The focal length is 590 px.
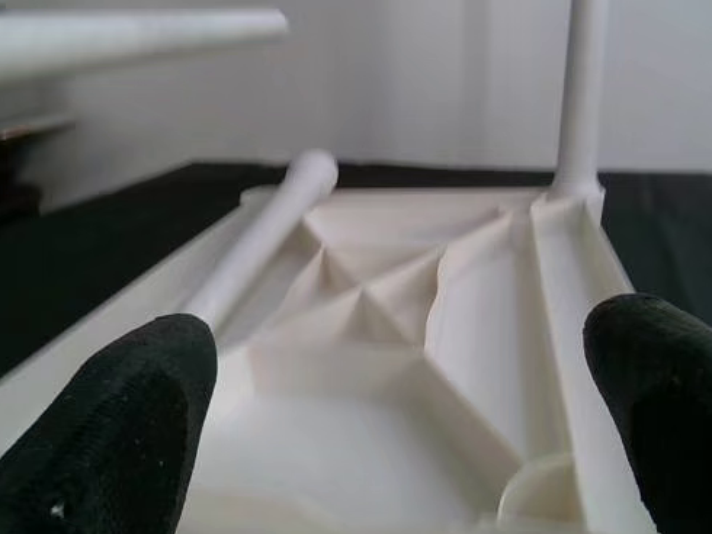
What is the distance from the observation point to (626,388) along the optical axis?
0.287 ft

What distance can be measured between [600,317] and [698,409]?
0.027 m

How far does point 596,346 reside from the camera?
9.7 centimetres

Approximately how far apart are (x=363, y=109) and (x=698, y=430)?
32.47 inches

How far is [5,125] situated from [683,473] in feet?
3.394

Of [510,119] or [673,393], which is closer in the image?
[673,393]

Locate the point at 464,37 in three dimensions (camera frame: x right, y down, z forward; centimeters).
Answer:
(14.8, -31.1, 78.5)

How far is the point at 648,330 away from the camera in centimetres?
8.4

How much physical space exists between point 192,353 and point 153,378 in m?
0.013

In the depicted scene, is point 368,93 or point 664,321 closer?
point 664,321

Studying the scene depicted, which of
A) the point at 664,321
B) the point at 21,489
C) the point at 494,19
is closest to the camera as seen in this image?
the point at 21,489

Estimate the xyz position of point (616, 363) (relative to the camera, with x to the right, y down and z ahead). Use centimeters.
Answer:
(4.0, 1.5, 9.0)

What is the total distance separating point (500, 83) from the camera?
0.791m

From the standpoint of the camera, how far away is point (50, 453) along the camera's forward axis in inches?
2.48

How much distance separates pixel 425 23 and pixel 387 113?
5.21 inches

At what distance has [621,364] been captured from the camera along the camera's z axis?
0.089 meters

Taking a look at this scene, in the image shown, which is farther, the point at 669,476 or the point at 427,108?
the point at 427,108

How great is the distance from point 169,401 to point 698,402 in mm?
67

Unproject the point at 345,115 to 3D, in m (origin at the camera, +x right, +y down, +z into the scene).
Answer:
(-0.014, -0.225, 0.866)

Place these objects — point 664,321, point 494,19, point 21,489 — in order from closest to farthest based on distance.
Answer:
point 21,489 < point 664,321 < point 494,19

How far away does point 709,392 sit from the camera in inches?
2.70

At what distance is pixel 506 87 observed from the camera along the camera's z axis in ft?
2.592

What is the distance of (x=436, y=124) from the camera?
0.836 meters
